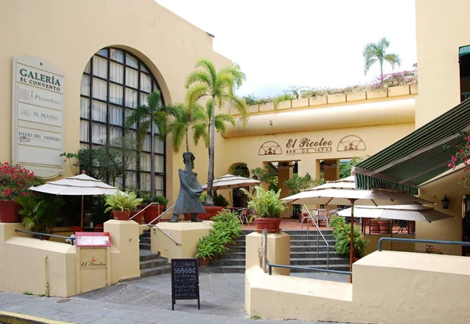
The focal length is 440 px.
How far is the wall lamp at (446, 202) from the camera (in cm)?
1122.3
